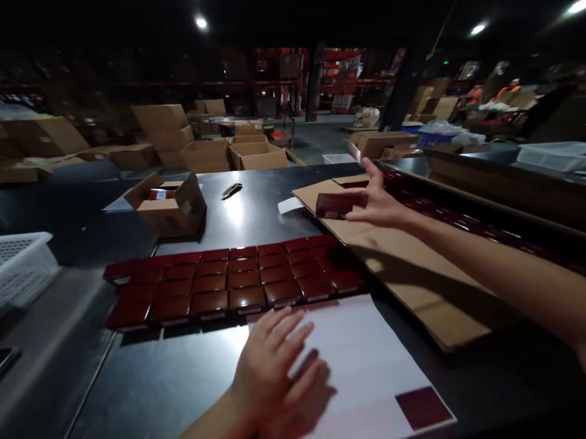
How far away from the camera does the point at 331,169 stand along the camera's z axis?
3.705 ft

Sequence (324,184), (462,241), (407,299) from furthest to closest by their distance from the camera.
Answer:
1. (324,184)
2. (407,299)
3. (462,241)

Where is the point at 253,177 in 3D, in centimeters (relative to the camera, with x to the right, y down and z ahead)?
(-20.5, -29.1, 98.2)

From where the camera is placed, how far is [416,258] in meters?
0.403

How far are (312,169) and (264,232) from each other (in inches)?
26.62

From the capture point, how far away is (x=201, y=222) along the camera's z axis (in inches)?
24.87

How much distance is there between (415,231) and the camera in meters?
0.295

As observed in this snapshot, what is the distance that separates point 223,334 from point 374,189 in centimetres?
42.3

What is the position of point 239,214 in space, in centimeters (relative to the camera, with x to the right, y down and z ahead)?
(-19.6, -2.4, 68.8)

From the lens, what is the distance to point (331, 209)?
1.142 ft

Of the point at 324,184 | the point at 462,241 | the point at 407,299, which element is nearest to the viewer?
the point at 462,241

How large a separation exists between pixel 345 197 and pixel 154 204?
1.607ft

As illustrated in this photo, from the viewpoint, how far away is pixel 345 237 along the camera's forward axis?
1.606 ft

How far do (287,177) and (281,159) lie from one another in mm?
1288

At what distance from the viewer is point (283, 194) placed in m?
0.838

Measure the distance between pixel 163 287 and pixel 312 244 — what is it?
12.92 inches

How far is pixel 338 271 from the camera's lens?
15.83 inches

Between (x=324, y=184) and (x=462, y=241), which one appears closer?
(x=462, y=241)

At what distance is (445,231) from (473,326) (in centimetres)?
19.8

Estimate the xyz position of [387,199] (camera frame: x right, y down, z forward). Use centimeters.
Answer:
(14.3, -4.2, 30.5)

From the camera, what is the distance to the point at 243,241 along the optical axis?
1.820ft
